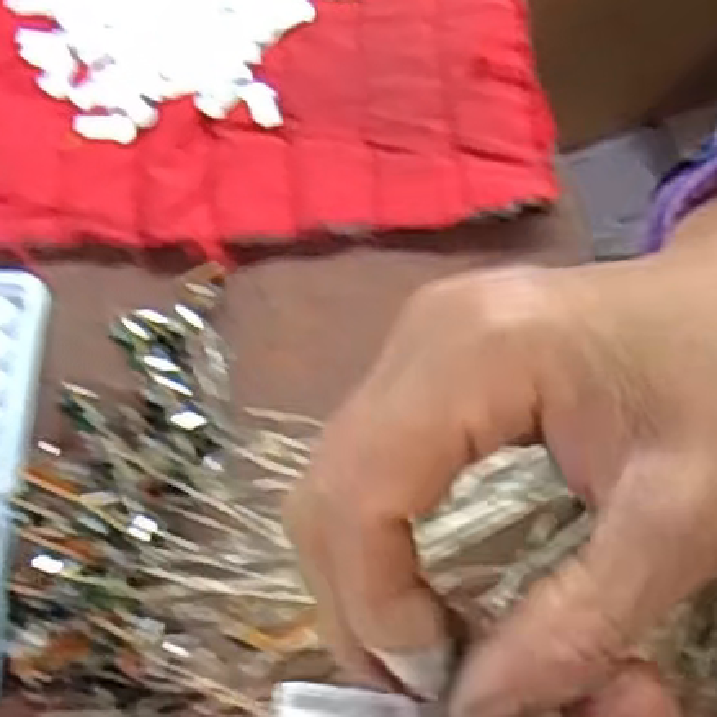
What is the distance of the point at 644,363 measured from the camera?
22.7cm

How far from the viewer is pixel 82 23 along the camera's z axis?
0.429m

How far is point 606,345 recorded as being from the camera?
0.224 meters

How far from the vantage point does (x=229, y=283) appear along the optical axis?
391 millimetres

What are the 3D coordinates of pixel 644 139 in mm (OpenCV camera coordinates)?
(257, -198, 1092)

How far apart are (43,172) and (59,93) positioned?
1.32 inches

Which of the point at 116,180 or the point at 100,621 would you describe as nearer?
the point at 100,621

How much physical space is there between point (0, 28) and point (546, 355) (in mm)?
297

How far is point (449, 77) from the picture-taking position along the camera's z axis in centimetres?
41.8

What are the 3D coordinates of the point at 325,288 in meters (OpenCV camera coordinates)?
(-0.011, -0.023, 0.396)

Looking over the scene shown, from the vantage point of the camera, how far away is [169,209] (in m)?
0.400

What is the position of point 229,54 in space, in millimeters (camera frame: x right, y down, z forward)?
(-46, -109, 424)

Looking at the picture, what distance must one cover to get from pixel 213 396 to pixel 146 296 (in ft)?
0.179

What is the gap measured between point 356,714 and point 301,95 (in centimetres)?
24.8

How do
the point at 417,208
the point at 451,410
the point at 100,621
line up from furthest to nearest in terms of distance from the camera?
the point at 417,208, the point at 100,621, the point at 451,410

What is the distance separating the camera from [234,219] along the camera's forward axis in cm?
39.9

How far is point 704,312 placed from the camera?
0.799ft

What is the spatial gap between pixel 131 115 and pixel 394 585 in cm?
24.6

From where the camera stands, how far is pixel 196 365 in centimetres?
37.8

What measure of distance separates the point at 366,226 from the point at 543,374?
0.625 ft

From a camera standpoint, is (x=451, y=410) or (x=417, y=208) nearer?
(x=451, y=410)

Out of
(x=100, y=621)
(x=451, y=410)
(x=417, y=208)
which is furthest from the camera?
(x=417, y=208)

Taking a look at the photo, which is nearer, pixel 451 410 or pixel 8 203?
pixel 451 410
